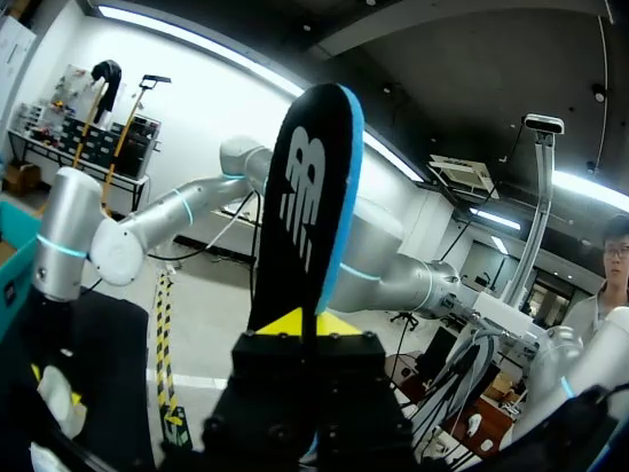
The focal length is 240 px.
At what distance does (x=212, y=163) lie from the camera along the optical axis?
9.221 feet

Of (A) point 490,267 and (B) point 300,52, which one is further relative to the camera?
(A) point 490,267

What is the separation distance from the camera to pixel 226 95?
258.2 cm

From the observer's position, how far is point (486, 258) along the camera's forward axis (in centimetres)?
591.2

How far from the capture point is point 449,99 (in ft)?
9.02

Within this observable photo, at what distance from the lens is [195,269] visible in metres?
2.58

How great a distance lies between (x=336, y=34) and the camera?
190.7cm

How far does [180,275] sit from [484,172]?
15.000ft

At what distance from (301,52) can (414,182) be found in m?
3.44

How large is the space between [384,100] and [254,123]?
2.08 m

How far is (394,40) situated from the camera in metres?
2.12

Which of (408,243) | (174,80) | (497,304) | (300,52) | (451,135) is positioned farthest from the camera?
(408,243)

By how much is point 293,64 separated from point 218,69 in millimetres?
998

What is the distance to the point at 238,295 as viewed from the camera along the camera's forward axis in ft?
8.42

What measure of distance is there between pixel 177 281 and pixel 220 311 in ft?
1.86

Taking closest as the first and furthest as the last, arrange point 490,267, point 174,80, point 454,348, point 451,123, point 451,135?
point 454,348 → point 174,80 → point 451,123 → point 451,135 → point 490,267

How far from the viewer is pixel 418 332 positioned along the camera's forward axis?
12.271ft

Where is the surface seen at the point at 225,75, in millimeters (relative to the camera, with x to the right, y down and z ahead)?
(-1151, -2080, 2465)

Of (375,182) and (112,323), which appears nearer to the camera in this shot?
(112,323)

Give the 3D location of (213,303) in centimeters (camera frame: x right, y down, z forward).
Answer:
(-98.2, 66.9, 216.4)

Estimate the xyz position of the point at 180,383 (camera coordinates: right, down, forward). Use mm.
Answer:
(-806, 919, 1107)

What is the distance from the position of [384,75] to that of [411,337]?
412.5cm
